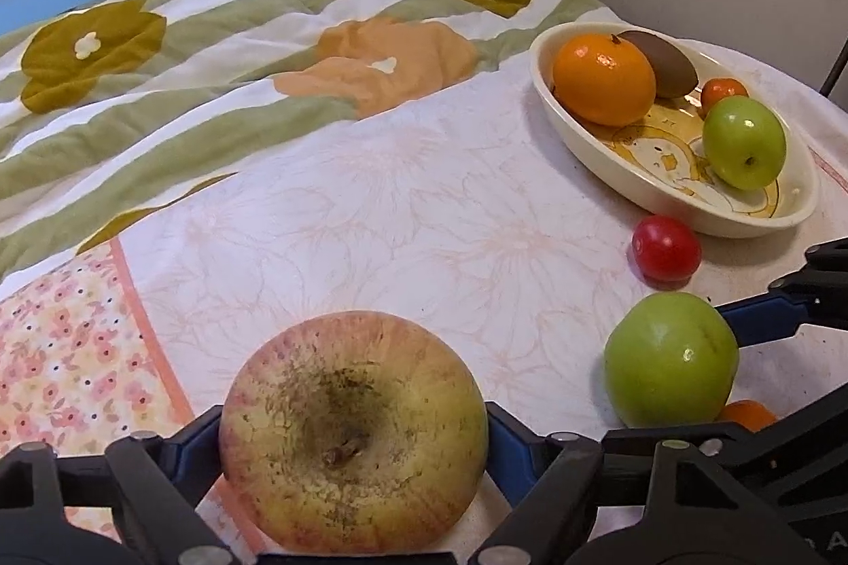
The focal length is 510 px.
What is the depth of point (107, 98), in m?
0.609
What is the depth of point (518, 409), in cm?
17.7
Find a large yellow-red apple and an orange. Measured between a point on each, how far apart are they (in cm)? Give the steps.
Large yellow-red apple: at (354, 427), depth ≈ 11.9 cm
Orange: at (603, 81), depth ≈ 23.2 cm
Offset across the image ≈ 20.1 cm
Depth offset = 23.2 - 11.9 = 11.3 cm
Straight-line distance = √(offset across the image² + depth offset²) = √(20.1² + 11.3²) = 23.1 cm
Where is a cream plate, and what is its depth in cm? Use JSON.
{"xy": [652, 160], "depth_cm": 24.6}
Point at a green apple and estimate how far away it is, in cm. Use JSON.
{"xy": [670, 354], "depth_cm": 13.9}
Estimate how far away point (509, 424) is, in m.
0.128
